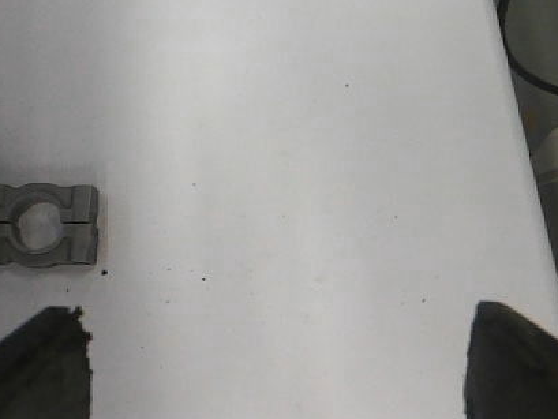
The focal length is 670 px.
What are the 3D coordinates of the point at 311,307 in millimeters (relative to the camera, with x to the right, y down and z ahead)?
(16, 47, 323)

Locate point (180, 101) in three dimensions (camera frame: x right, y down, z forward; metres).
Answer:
(-0.052, -0.057, 0.351)

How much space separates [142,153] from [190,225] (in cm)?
4.6

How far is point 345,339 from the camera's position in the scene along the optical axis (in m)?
0.320

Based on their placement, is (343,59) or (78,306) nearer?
(78,306)

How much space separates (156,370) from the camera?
31.8cm

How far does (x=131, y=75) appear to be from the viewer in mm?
355

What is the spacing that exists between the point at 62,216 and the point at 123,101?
0.070 m

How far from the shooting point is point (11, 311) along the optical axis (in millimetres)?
326

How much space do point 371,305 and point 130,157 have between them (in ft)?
0.467

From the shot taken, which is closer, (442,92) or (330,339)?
(330,339)

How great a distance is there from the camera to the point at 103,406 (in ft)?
1.031

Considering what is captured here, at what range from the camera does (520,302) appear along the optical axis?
1.055 feet

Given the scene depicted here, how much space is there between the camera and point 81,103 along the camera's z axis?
1.156 ft

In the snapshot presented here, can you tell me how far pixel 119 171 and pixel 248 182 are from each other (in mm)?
67

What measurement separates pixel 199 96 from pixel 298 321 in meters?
0.127

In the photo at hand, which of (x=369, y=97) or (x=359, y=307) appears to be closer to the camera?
(x=359, y=307)

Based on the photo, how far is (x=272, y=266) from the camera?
329 millimetres

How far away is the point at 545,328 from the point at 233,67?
20.1 centimetres

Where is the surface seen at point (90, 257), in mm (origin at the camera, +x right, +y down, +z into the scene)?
(-91, 23, 325)

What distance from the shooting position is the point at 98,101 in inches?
13.87
